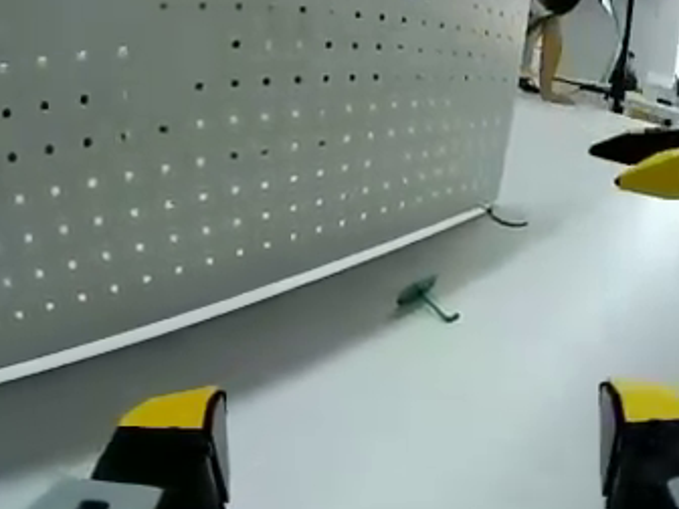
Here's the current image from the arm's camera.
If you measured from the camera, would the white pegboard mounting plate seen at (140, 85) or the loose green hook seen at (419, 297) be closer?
The white pegboard mounting plate
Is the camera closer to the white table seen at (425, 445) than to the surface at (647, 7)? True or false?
True
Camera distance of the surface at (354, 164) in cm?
36.6 centimetres
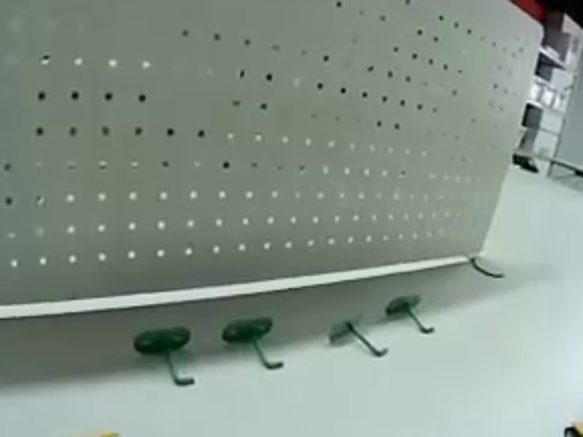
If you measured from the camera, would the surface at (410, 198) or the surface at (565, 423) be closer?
The surface at (565, 423)
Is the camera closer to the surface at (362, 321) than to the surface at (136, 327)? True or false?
False
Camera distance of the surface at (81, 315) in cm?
33.0 centimetres
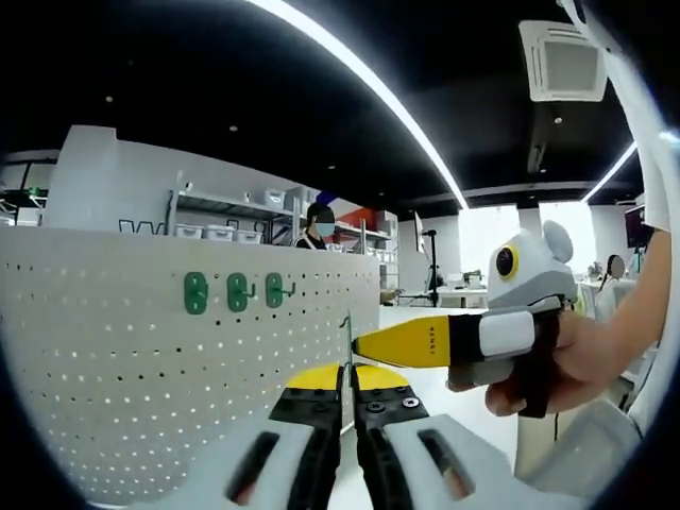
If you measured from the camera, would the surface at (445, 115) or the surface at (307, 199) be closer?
The surface at (445, 115)
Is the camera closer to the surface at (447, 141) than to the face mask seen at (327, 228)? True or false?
False
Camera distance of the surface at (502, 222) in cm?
449.3 centimetres
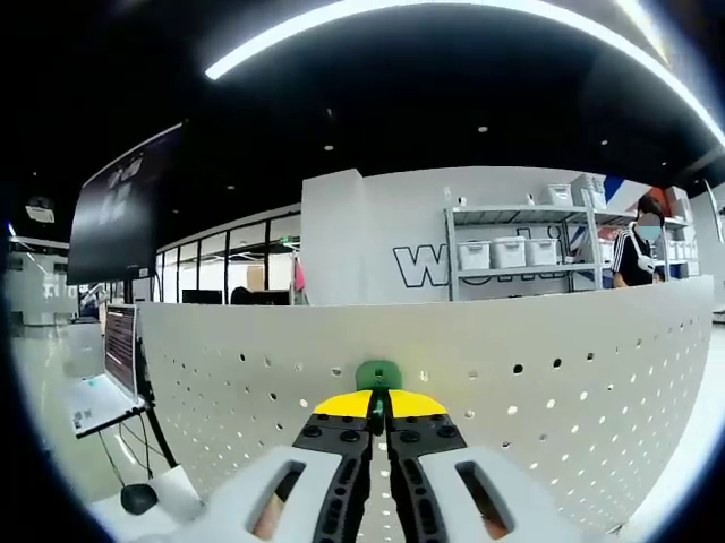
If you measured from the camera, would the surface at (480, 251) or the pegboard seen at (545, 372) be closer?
The pegboard seen at (545, 372)
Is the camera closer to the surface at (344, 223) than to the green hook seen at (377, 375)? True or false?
False
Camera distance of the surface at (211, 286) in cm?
393.0 centimetres
